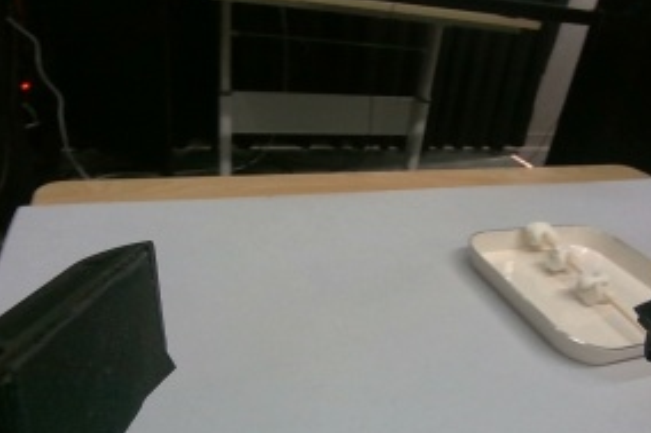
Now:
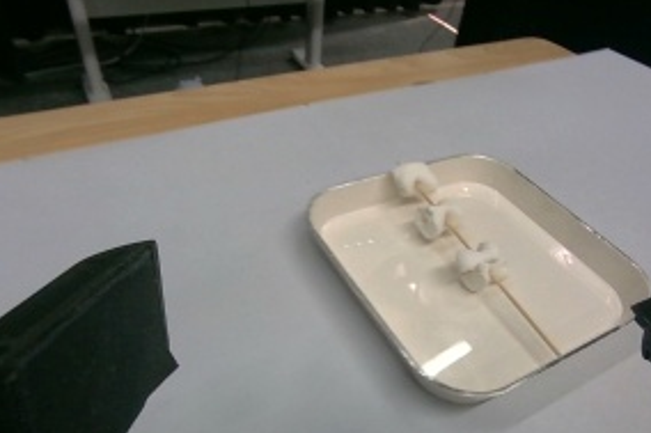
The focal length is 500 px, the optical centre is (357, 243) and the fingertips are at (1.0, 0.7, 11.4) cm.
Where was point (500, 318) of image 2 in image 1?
[608, 322]
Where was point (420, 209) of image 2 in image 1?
[548, 250]
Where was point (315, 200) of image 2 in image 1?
[474, 237]
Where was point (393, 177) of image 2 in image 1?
[525, 231]
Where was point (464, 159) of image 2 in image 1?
[575, 228]
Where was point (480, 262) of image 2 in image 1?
[595, 282]
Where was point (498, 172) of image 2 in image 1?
[602, 240]
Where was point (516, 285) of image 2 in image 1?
[621, 306]
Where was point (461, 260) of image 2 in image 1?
[581, 281]
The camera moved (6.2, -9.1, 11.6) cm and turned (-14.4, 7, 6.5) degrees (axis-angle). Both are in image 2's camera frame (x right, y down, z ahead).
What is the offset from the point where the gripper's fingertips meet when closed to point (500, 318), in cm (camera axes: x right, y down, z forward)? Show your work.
Match in image 1: (608, 322)
Lens distortion: small
With the camera's turn undone = (608, 322) rotated by (14.4, -7, -6.5) degrees = (535, 171)
Shift in y = 171 - 318 = -147 px
Pixels from centre = 171 - 243 = -72 px
Depth = (focal length * move down - pixels from centre * move ahead) / shift = (500 * (-9.1) - (-72) * 11.6) / (-147) = (-4550 - (-835.2)) / (-147) = -3714.8 / (-147) = 25.3 cm
Right of the camera = (x - centre x) * depth / focal length = (500 - 357) * 25.3 / 500 = 7.2 cm
Down from the camera = (y - centre y) * depth / focal length = (318 - 243) * 25.3 / 500 = 3.8 cm
From the fingertips = (right, down, depth) - fingertips = (7.2, 3.8, 25.3) - (1.0, 0.7, 11.4) = (6.2, 3.1, 13.9) cm
If I closed now, would that point be between the fingertips? no
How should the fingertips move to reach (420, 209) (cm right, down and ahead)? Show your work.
Match in image 1: (548, 250)
Lens distortion: small
With the camera's turn undone = (548, 250) rotated by (14.4, -7, -6.5) degrees = (478, 106)
Shift in y = 106 - 209 = -103 px
Pixels from centre = 106 - 243 = -137 px
Depth = (focal length * move down - pixels from centre * move ahead) / shift = (500 * (-9.1) - (-137) * 11.6) / (-103) = (-4550 - (-1589.2)) / (-103) = -2960.8 / (-103) = 28.7 cm
Right of the camera = (x - centre x) * depth / focal length = (420 - 357) * 28.7 / 500 = 3.6 cm
Down from the camera = (y - centre y) * depth / focal length = (209 - 243) * 28.7 / 500 = -2.0 cm
From the fingertips = (right, down, depth) - fingertips = (3.6, -2.0, 28.7) - (1.0, 0.7, 11.4) = (2.6, -2.7, 17.3) cm
If I closed now, would that point be between the fingertips? no
